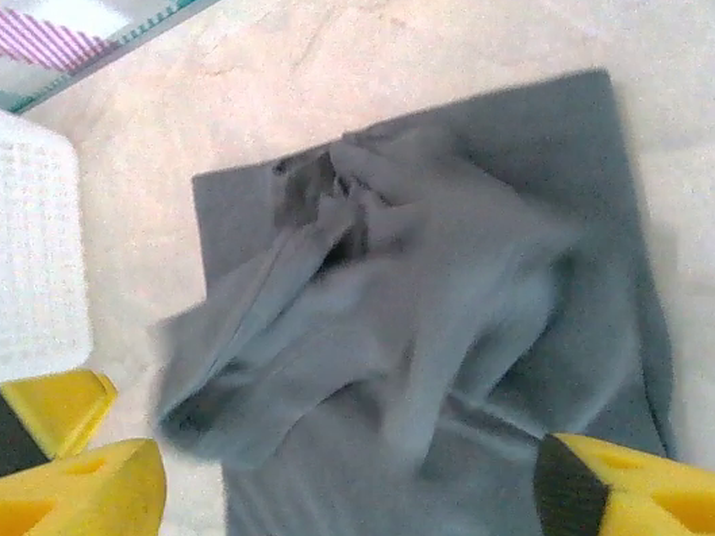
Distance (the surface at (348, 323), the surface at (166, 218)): 0.196 m
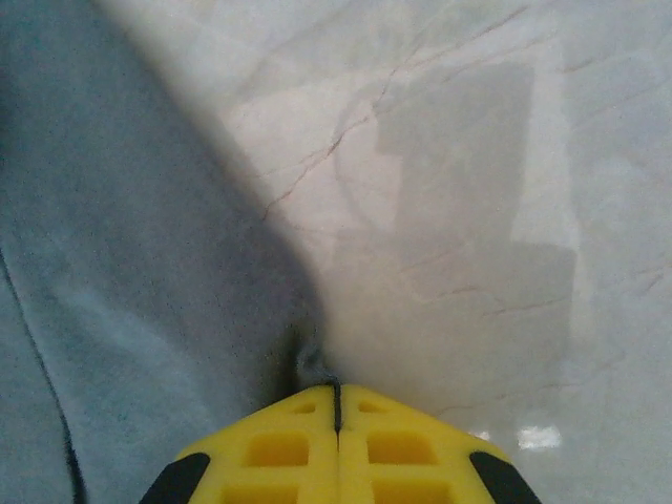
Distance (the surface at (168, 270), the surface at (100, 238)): 0.018 m
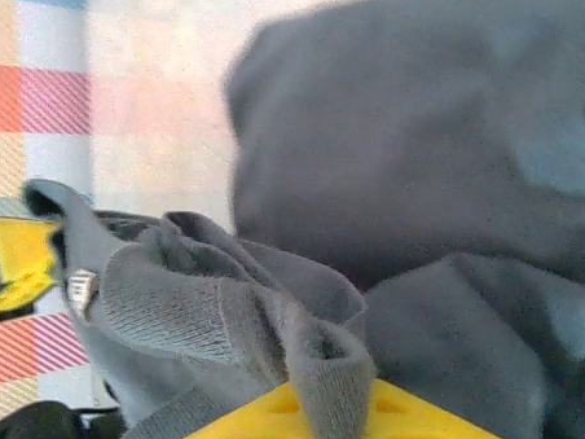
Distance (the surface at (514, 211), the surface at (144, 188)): 0.435 m
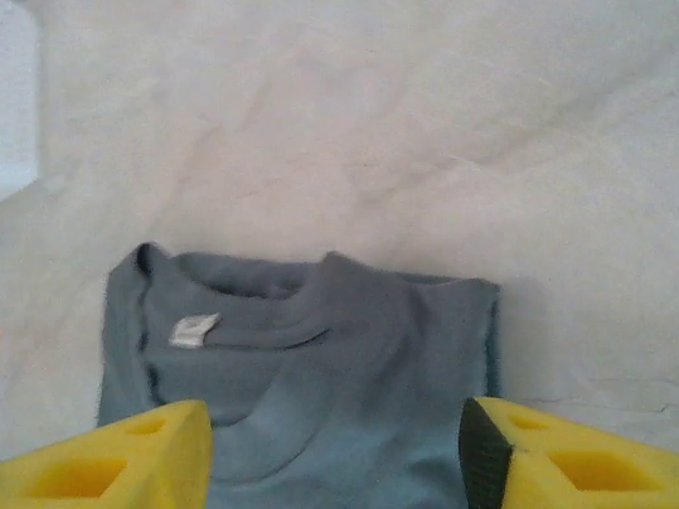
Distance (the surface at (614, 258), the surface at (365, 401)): 0.109 m
